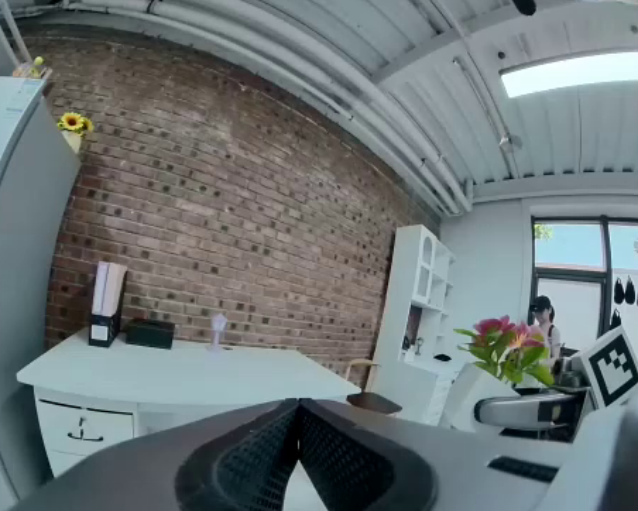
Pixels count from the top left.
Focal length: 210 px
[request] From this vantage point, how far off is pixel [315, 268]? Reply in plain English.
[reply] 1.47 m, roughly.
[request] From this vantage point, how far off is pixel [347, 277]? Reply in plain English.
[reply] 1.66 m, roughly.
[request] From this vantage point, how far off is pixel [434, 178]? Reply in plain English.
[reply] 2.06 m, roughly.
